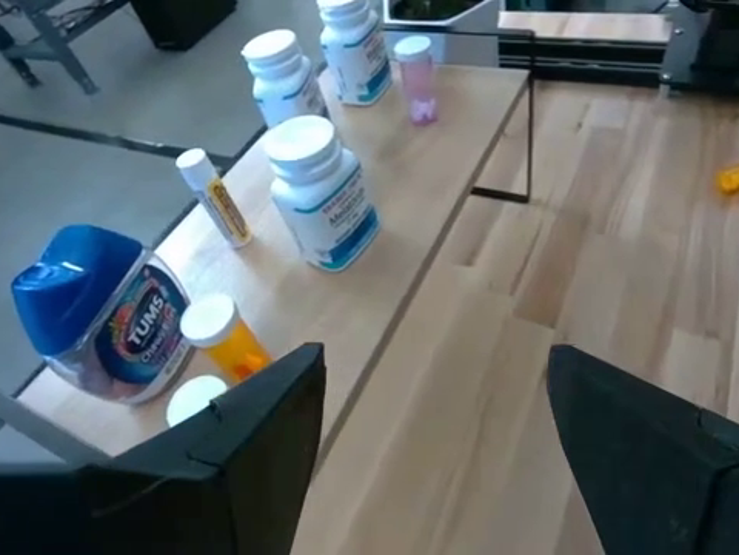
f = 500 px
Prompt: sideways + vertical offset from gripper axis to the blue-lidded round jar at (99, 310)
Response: 15.4 cm to the left, 3.7 cm down

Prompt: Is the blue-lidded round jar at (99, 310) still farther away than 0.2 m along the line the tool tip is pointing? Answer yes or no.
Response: no

